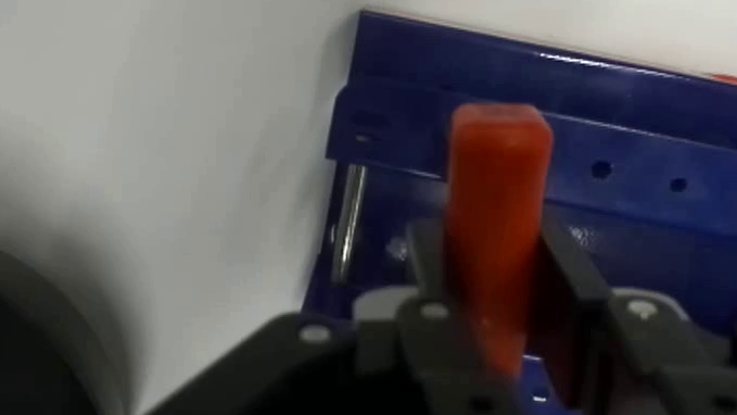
Question: how far away is the point at <89, 87> from the point at <516, 153>
I need it in centimeters. Format: JSON
Answer: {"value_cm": 24.8}

Question: Depth reading at the orange handle, in centimeters? Format: JSON
Answer: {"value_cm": 14.4}

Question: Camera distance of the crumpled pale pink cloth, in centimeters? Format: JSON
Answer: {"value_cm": null}

